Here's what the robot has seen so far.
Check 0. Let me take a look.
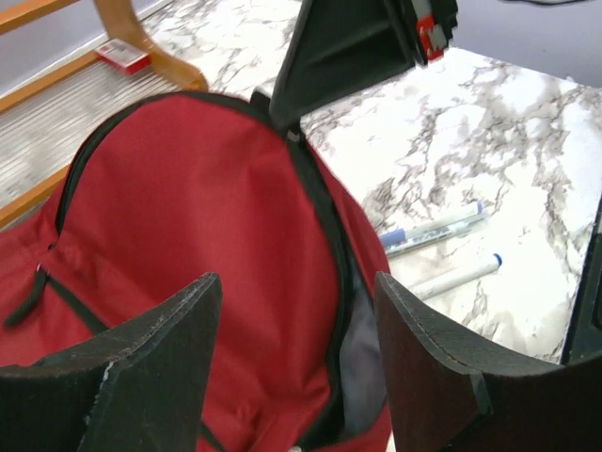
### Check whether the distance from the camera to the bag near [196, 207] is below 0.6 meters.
yes

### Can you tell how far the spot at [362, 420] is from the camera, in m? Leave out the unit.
0.252

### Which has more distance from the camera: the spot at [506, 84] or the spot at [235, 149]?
spot at [506, 84]

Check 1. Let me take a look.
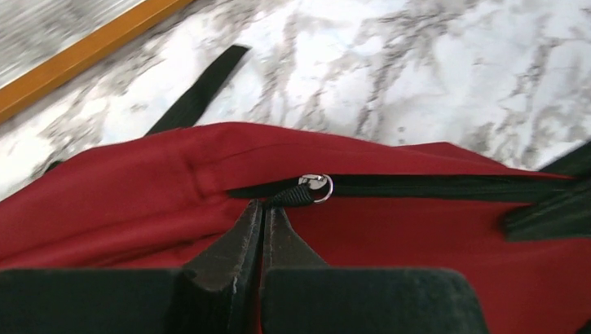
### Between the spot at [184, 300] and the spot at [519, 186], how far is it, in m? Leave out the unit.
0.136

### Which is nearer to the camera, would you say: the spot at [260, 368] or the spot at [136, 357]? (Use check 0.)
spot at [136, 357]

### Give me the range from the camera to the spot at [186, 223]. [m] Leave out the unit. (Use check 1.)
0.169

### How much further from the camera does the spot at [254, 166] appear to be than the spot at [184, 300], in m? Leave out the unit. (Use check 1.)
0.125

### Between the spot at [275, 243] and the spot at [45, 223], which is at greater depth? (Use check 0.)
spot at [45, 223]

